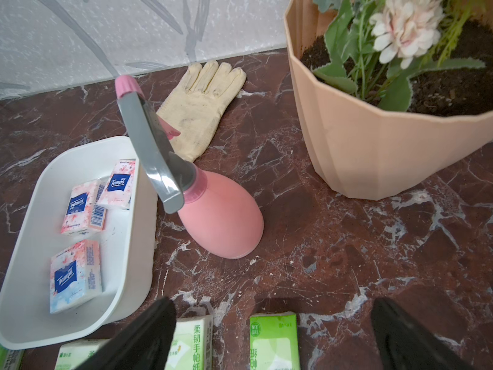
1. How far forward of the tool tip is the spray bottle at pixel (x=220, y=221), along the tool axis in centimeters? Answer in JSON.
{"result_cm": 10.1}
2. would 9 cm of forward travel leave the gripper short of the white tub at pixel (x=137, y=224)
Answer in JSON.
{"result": true}
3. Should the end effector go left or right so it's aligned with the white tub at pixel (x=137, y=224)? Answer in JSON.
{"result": "left"}
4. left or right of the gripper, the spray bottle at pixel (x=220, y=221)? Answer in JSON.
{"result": "left"}
